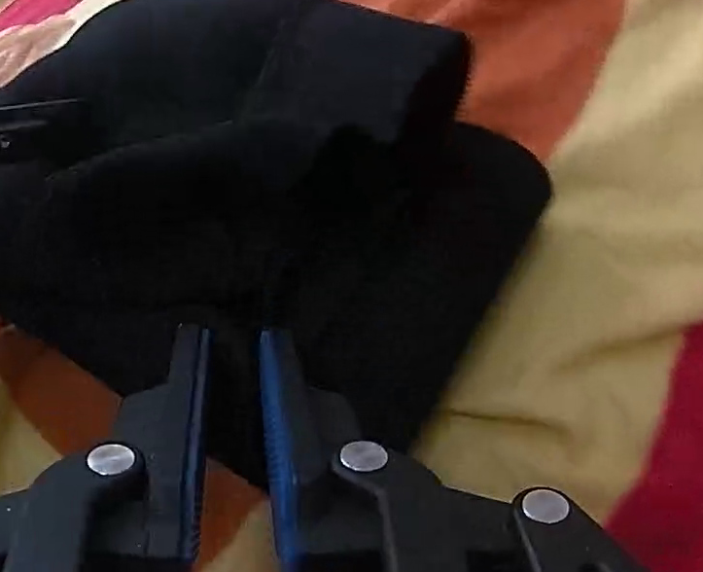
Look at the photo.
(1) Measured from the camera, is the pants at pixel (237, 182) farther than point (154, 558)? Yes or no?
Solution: Yes
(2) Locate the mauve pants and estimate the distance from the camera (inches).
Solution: I don't see the mauve pants anywhere in the frame.
